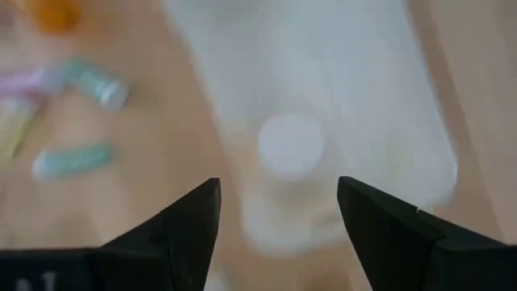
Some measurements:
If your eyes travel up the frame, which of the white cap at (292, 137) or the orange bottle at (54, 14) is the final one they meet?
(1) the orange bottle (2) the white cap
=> 1
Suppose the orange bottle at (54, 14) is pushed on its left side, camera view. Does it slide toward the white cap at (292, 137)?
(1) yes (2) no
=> 1
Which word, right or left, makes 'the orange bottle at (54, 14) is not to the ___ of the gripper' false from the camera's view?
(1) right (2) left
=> 2
